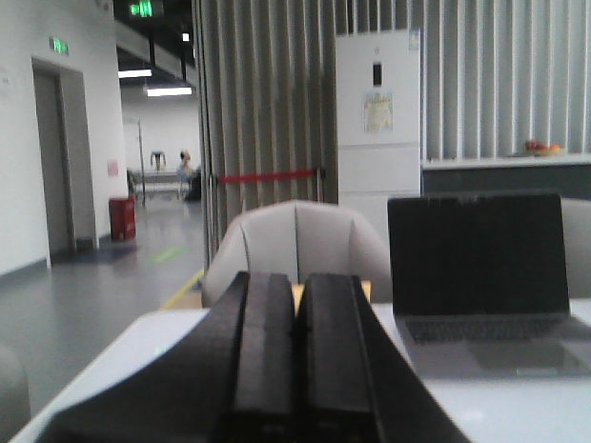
Find the real distance, not the image one, between the surface at 149,326 and the surface at 512,310. Answer in mm. Roughly is fine.
Looks like 639 millimeters.
Give me the range from the camera to the surface at 588,352. Answer in mm. Roughly is fine.
Estimated at 649 millimeters.
Please compute the straight-line distance between the surface at 568,332 and the surface at 265,422. Answer in mm. Roughly is fine.
Somewhere around 789 millimeters.
